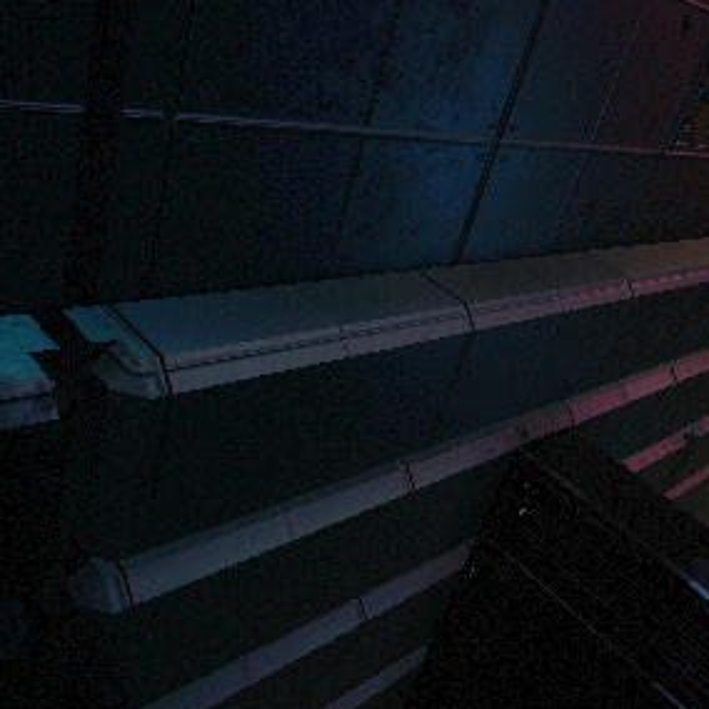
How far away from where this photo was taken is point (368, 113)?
2.78 m

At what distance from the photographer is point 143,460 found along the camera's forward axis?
2682 millimetres

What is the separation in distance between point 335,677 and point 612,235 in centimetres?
300

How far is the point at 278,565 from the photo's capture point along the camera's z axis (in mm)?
3566

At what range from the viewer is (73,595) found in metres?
3.03

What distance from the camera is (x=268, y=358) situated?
2859mm

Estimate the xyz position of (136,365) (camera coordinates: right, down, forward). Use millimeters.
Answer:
(-652, 34, 2562)

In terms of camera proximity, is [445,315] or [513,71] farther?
[445,315]

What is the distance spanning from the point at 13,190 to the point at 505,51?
1855mm

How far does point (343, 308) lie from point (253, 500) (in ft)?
2.73

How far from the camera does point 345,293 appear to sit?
337cm

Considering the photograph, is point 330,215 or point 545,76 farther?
point 545,76

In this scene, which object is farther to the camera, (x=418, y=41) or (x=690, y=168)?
(x=690, y=168)

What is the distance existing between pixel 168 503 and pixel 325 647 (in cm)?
187

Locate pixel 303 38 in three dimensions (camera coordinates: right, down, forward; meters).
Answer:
(-0.14, -0.95, 2.46)

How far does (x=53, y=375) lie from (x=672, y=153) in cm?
353

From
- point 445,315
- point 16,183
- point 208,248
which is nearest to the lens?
point 16,183

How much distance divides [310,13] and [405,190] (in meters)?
0.85

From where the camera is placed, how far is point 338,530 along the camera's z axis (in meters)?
3.75

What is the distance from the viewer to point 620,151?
4.01 meters

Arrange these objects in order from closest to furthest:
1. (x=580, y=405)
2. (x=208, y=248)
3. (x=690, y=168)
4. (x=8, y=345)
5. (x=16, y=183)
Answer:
1. (x=16, y=183)
2. (x=8, y=345)
3. (x=208, y=248)
4. (x=690, y=168)
5. (x=580, y=405)

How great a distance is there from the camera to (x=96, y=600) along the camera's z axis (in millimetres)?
3008

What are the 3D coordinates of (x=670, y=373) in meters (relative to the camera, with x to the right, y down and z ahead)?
(2.48, 0.14, 5.98)
